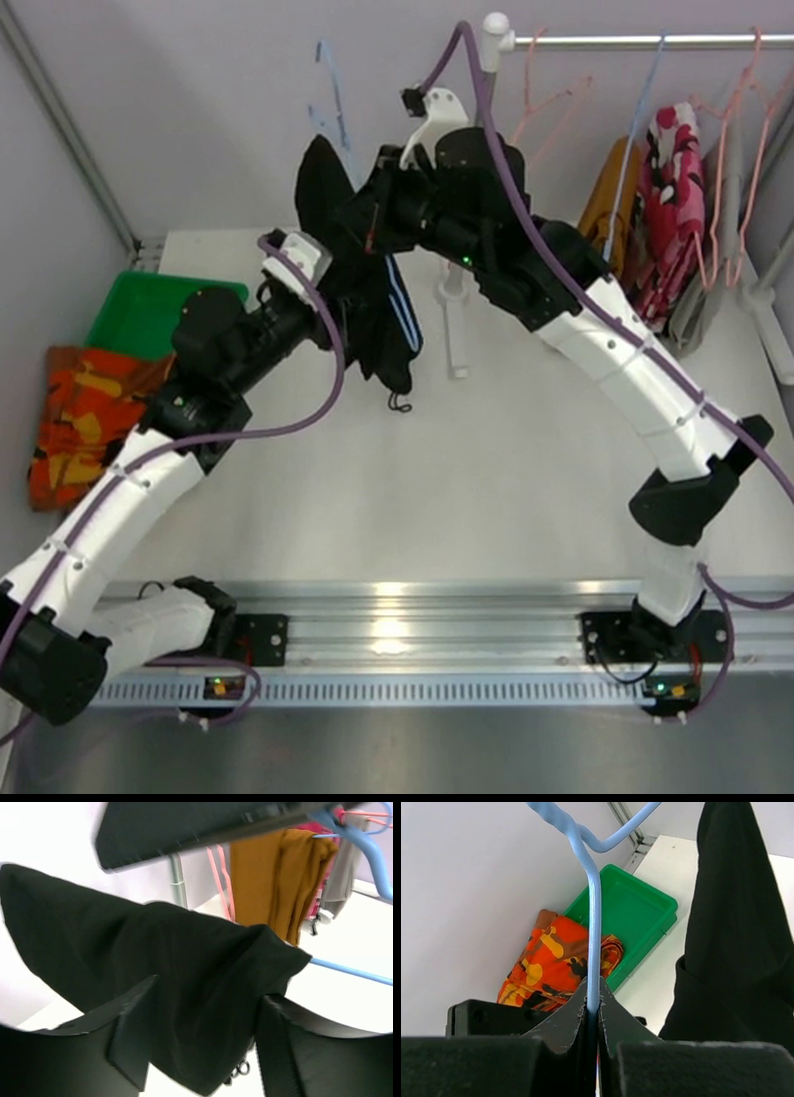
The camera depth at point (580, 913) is 76.4cm.
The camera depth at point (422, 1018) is 63.8cm.
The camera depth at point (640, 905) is 71.1cm.
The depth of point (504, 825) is 58.9cm.
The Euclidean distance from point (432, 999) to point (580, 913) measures 39.7cm.
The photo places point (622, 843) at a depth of 82.1cm.
